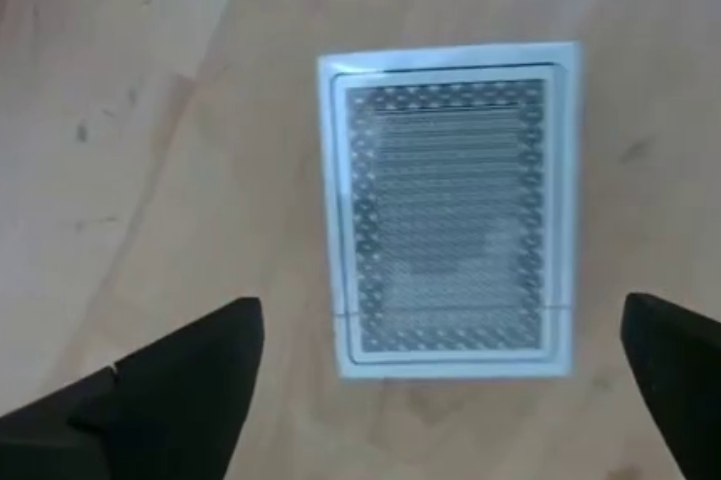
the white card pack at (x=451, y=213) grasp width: 68 millimeters
